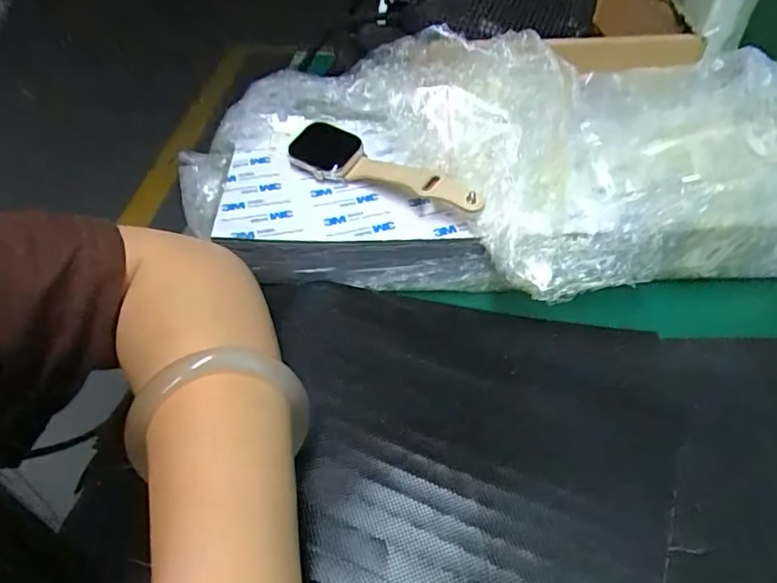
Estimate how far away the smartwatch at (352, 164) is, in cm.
30.1
